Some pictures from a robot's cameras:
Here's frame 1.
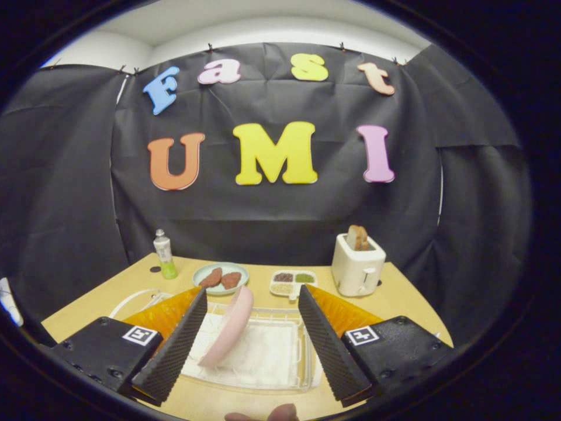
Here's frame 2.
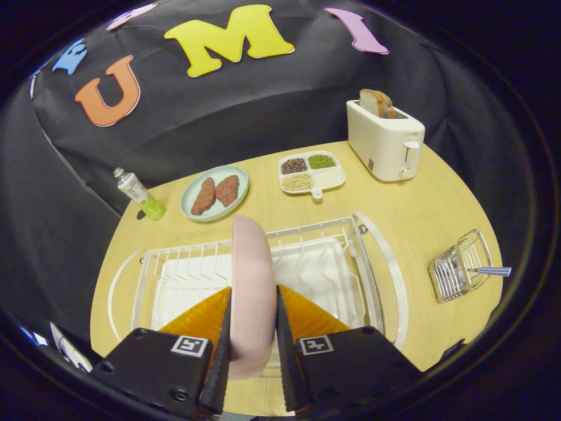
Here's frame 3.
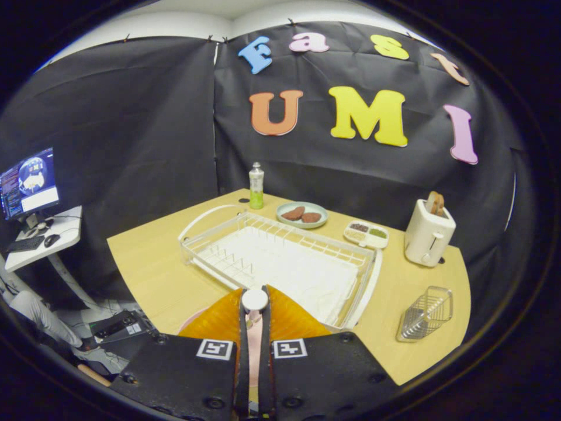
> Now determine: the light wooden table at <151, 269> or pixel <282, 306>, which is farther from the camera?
The light wooden table at <151, 269>.
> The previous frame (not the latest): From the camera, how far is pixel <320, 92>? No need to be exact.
Roughly 50 cm.
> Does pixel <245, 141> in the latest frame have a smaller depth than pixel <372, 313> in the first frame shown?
No.
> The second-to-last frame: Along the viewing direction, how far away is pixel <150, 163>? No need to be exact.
Roughly 59 cm.
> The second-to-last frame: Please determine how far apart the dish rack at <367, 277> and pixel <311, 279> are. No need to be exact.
Roughly 10 cm.
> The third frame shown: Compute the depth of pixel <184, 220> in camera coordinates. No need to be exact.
Roughly 61 cm.
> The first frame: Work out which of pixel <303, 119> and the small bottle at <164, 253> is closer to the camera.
The small bottle at <164, 253>.
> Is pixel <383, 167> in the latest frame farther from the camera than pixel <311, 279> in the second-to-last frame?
Yes.
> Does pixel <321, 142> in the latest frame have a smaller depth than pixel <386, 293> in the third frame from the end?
No.
